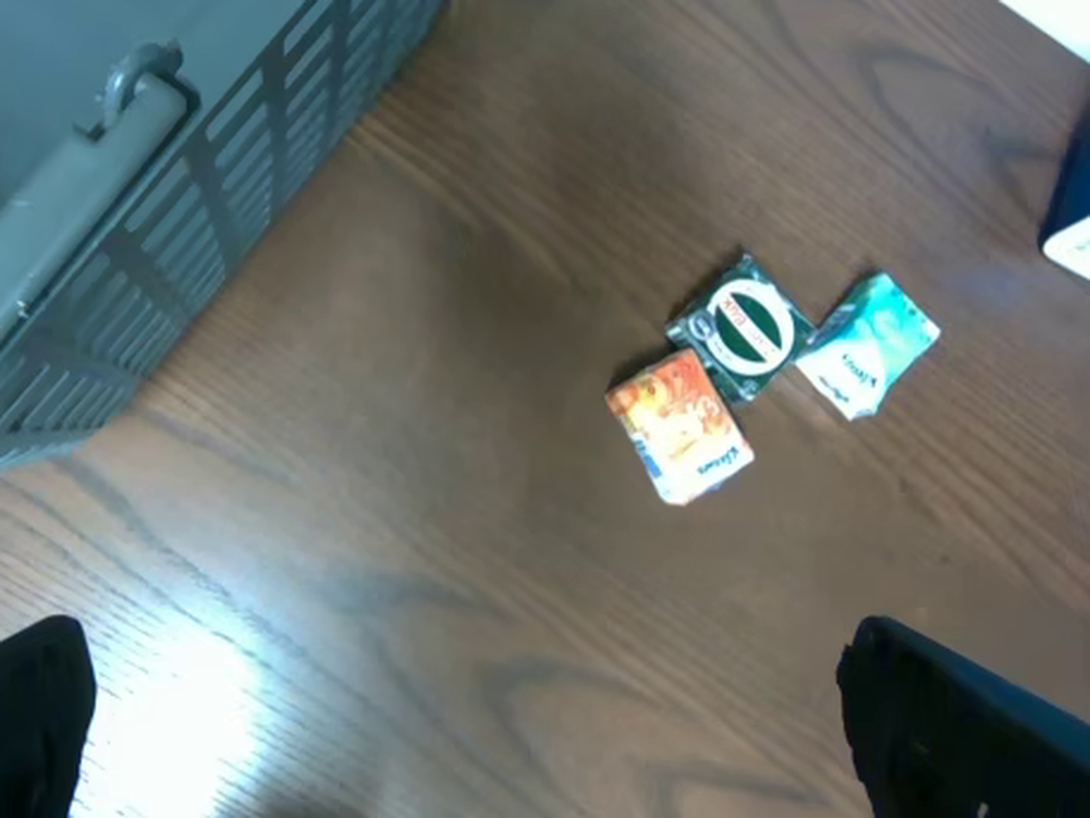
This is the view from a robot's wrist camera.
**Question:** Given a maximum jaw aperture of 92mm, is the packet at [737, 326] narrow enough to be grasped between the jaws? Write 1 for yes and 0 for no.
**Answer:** 1

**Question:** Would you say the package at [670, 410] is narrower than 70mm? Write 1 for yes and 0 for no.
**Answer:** 1

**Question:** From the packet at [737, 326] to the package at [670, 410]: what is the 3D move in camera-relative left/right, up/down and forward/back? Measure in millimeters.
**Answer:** Left: 45mm, down: 48mm and back: 21mm.

